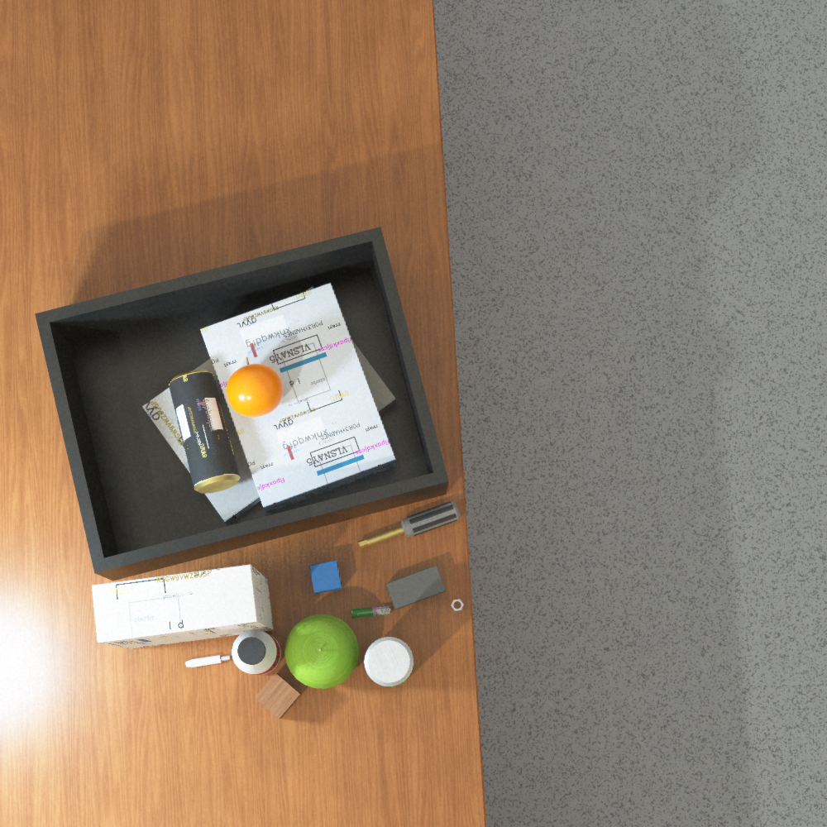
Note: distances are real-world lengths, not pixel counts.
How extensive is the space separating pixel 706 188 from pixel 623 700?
2.674ft

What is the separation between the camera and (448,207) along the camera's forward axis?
2.669m

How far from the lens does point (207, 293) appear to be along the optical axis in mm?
1943

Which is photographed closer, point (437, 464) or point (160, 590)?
point (160, 590)

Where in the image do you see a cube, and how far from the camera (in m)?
(326, 576), 1.928 m

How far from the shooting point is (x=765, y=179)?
267.9 centimetres

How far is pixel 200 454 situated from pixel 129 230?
31.9cm

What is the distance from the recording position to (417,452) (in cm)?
198.1

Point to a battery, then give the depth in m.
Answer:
(370, 611), 1.942 m

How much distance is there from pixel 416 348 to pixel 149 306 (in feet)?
1.045

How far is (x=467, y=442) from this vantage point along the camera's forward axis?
2.606 meters

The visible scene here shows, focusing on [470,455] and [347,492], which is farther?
[470,455]

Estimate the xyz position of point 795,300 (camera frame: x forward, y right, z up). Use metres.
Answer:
(2.647, 0.599, 0.177)

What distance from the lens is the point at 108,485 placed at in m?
1.973

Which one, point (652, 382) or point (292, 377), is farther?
point (652, 382)

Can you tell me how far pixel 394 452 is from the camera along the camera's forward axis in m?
1.981

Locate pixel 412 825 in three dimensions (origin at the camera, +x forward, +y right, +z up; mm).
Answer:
(1913, -1, -468)

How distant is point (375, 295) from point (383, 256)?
0.119 meters

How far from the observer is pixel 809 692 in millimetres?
2545
